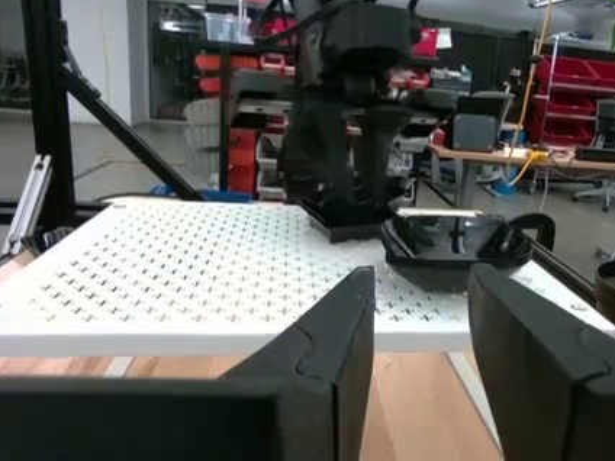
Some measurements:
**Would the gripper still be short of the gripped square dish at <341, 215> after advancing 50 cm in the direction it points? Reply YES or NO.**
NO

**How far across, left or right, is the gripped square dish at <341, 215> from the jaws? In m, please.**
Left 0.033 m

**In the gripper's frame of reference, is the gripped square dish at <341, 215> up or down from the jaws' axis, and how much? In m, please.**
Down 0.078 m

